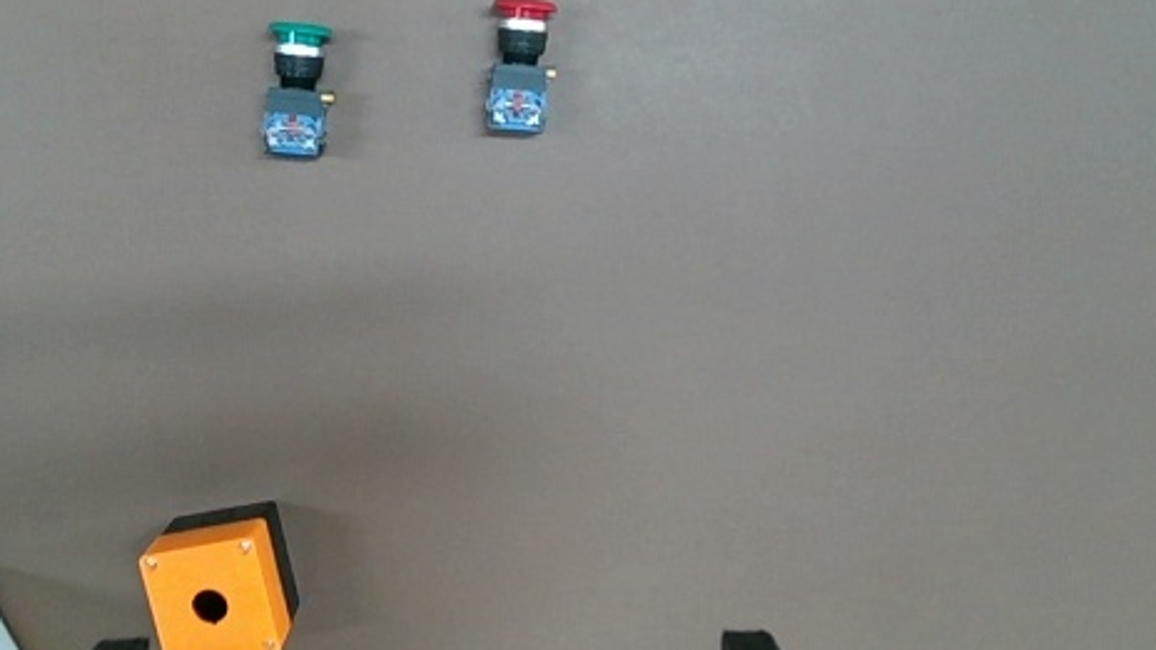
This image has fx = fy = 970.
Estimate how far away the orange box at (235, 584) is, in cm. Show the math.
Physical size ≈ 8.9 cm
Edges: (151, 601), (293, 573)
Size in the image = sqrt((293 - 151)^2 + (601 - 573)^2) = 145 px
Depth = focal length * physical size / size in the image = 970 * 8.9 / 145 = 59.5 cm
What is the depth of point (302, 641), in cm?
66.3
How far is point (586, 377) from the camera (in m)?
0.632
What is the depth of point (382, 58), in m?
0.597
